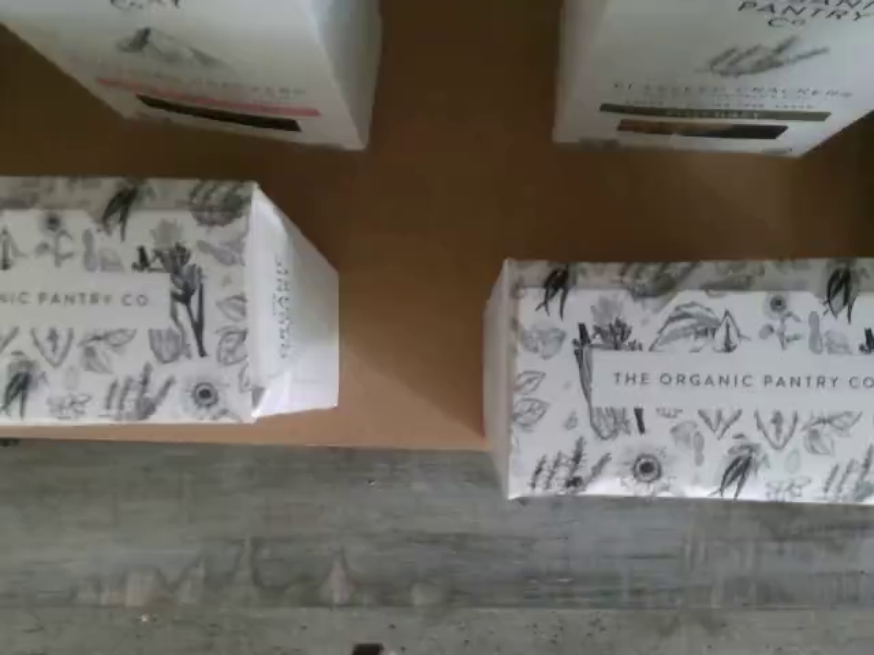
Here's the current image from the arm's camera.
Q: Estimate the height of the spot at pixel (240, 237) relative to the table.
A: Its height is 18.7 cm.
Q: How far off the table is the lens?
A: The camera is at 39.8 cm.
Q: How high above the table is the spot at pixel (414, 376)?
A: Its height is 0.0 cm.
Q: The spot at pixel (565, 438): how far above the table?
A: It's 18.5 cm up.
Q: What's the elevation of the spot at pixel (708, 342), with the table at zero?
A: Its height is 18.6 cm.
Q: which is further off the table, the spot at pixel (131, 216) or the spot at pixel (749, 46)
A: The spot at pixel (131, 216) is higher.
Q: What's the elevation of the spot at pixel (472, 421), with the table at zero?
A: It's 0.0 cm up.
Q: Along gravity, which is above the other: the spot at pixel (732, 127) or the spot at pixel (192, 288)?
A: The spot at pixel (192, 288) is higher.
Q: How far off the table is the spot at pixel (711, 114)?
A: It's 5.4 cm up.
